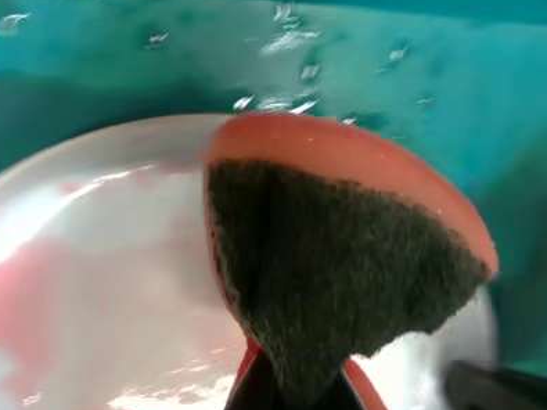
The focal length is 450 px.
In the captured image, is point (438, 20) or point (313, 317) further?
point (438, 20)

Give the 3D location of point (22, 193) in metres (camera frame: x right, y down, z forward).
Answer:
(-0.067, -0.003, 0.124)

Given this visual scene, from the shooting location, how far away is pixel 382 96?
5.65 inches

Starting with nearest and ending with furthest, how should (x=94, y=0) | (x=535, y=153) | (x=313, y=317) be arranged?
(x=313, y=317) < (x=94, y=0) < (x=535, y=153)

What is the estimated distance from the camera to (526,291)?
16.6 cm

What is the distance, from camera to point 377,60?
14.1cm

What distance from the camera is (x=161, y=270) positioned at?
0.432ft

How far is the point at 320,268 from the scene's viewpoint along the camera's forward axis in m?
0.072

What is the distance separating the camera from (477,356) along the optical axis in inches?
5.85

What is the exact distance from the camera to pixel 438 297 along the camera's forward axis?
0.076m

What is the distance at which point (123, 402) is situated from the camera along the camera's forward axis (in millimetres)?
141

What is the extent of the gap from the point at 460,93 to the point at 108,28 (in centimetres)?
11.1

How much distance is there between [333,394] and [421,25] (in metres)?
0.118

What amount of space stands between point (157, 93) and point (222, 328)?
74 millimetres

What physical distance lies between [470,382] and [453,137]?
81 millimetres

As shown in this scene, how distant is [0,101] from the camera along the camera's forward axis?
0.130 meters

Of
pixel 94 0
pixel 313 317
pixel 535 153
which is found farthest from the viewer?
pixel 535 153

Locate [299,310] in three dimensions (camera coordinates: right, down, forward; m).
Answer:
(0.004, 0.017, 0.072)

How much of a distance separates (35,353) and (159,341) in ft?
0.117

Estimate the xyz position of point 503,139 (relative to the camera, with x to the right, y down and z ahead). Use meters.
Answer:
(0.080, -0.023, 0.152)

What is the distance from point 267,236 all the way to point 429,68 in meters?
0.099

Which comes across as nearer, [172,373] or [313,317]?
[313,317]

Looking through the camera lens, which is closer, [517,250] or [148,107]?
[148,107]
